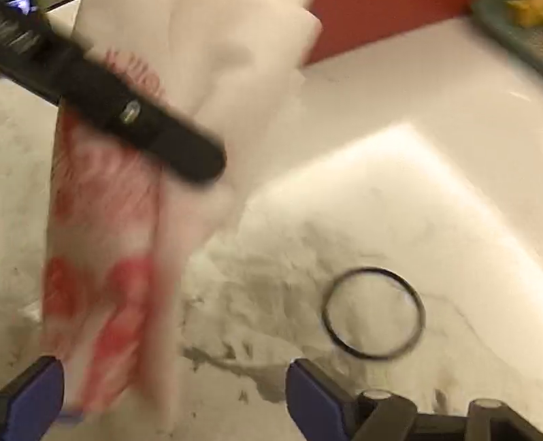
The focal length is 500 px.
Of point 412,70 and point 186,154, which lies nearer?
point 186,154

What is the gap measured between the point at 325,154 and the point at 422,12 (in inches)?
8.27

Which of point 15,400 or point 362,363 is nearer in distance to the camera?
point 15,400

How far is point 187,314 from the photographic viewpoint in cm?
27.2

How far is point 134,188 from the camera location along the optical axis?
0.545ft

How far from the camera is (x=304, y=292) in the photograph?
0.28 meters

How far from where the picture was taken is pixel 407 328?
0.859ft

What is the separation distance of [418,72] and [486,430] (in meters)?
0.36

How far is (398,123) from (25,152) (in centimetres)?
28.3

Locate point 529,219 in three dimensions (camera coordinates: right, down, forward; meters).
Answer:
(0.170, -0.003, 0.301)

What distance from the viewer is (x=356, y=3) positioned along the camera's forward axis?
1.286ft

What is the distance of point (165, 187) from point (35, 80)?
0.06 metres

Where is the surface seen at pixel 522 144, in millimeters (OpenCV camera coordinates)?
(188, -57, 341)

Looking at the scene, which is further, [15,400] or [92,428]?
[92,428]

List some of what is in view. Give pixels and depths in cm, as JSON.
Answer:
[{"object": "worktop", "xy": [475, 213], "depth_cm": 30.5}]

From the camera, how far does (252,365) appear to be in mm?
253

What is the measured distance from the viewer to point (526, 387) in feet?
0.78

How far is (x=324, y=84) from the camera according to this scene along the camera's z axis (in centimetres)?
38.5
